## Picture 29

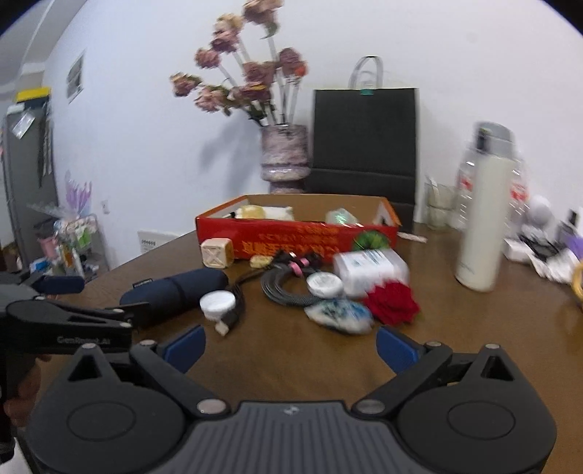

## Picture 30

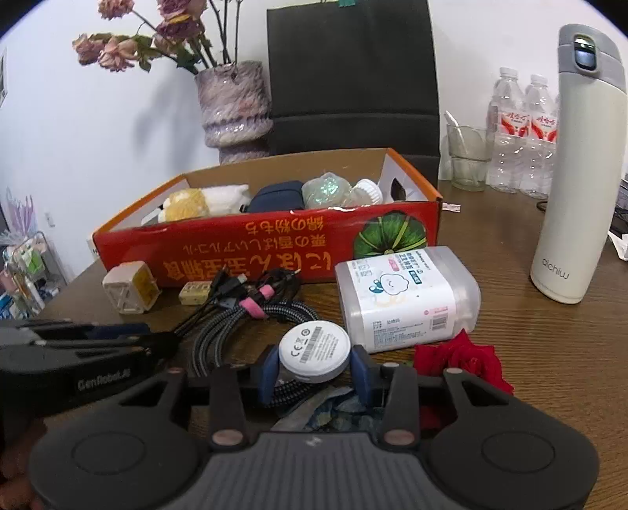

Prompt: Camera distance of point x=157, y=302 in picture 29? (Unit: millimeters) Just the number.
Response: 270

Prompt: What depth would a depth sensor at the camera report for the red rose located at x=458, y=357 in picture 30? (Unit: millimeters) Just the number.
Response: 124

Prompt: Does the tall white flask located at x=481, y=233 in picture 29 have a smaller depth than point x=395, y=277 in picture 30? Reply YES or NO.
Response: NO

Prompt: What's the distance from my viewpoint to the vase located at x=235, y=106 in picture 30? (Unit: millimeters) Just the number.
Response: 392

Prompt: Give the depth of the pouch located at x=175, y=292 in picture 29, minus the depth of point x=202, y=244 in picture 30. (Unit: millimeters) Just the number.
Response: 63

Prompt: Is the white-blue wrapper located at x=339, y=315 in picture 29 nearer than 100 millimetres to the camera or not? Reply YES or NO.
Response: NO

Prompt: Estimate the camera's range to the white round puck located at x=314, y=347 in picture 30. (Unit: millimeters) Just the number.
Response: 134

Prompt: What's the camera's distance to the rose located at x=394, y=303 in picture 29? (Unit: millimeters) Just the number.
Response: 263

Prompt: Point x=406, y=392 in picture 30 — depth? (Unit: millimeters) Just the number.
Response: 75

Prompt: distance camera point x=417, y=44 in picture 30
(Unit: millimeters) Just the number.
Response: 270

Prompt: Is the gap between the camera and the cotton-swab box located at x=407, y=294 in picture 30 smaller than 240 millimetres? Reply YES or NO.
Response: YES

